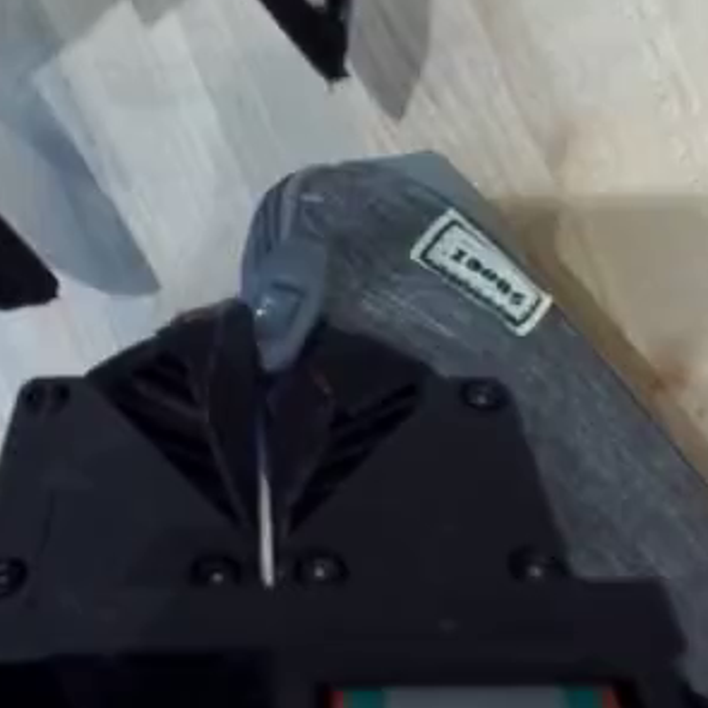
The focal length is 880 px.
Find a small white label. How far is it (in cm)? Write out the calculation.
Location: (481, 277)
Edges: (427, 229), (543, 316)
Apparent size = √((543 - 427)² + (316 - 229)²) = 145 px
Real size ≈ 3.5 cm
Distance from the camera = focal length · real size / apparent size = 880 · 3.5 / 145 = 21.2 cm
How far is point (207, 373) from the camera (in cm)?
17.5
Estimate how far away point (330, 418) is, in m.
0.168
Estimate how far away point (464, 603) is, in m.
0.111
